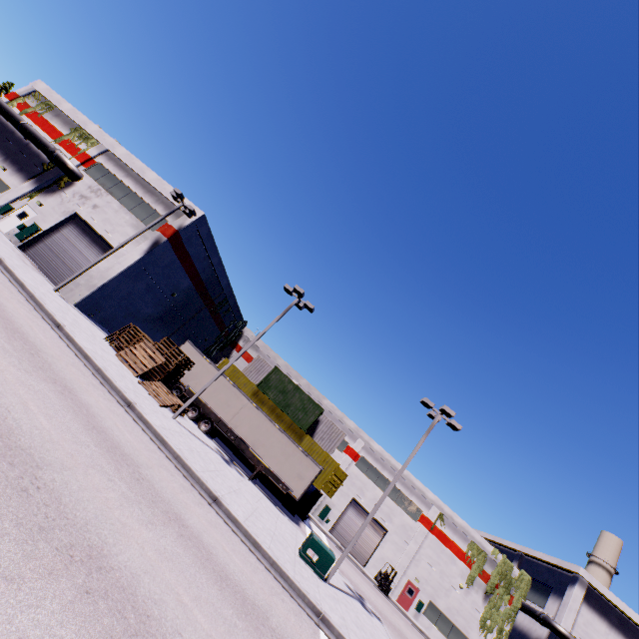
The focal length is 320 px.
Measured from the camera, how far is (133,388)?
49.0ft

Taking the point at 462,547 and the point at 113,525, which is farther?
the point at 462,547

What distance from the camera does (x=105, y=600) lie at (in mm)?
4305

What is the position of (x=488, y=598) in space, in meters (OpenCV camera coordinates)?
(17.88, 29.48, 33.75)

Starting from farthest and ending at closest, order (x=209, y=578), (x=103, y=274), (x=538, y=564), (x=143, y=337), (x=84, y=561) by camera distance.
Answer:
1. (x=538, y=564)
2. (x=103, y=274)
3. (x=143, y=337)
4. (x=209, y=578)
5. (x=84, y=561)

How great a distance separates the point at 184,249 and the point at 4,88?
194 ft

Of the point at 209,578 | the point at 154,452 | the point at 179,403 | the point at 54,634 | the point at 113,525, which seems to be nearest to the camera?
the point at 54,634

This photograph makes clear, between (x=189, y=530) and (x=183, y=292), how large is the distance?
24.3m

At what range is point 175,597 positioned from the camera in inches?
218

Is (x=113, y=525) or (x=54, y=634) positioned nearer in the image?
(x=54, y=634)

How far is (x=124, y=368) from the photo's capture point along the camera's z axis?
56.4ft

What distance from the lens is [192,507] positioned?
9578mm

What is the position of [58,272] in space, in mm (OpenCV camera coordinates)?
(-18259, -3317, 22344)

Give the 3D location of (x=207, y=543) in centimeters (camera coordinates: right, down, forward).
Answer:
(-294, 587, 837)

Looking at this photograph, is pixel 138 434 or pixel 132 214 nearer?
pixel 138 434

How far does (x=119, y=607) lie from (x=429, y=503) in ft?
132

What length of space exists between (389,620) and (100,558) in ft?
83.4

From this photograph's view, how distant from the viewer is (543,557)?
39.9m

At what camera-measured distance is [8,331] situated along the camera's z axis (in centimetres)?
924

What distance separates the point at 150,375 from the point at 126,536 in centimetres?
1533

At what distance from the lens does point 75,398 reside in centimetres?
919

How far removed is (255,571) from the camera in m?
9.45

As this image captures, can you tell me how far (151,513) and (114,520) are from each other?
1505mm
